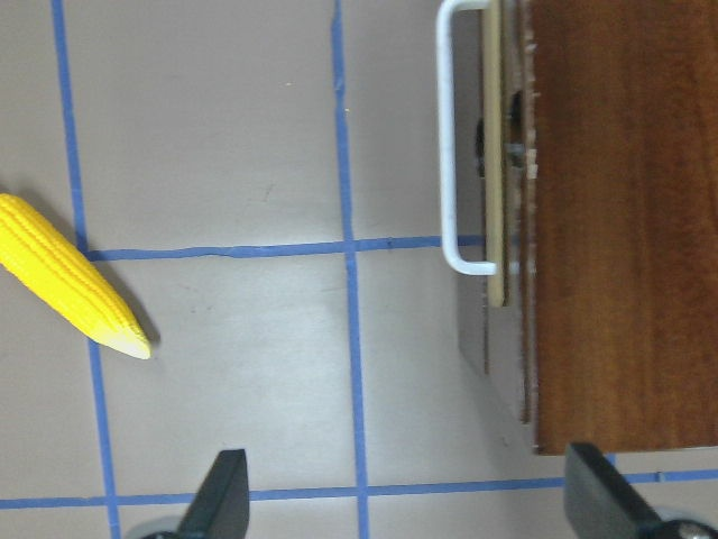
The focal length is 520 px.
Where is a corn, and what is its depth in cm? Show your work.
Pixel: (36, 253)
Edges: (47, 302), (87, 262)
Apparent span = √((87 - 47)² + (302 - 262)²) = 57 px
True span ≈ 4.6 cm
Depth = focal length × true span / apparent span = 520 × 4.6 / 57 = 42.0 cm
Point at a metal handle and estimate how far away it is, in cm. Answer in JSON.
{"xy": [491, 266], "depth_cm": 32.1}
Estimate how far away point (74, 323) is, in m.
0.445
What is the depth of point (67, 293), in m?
0.435
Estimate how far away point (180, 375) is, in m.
0.491
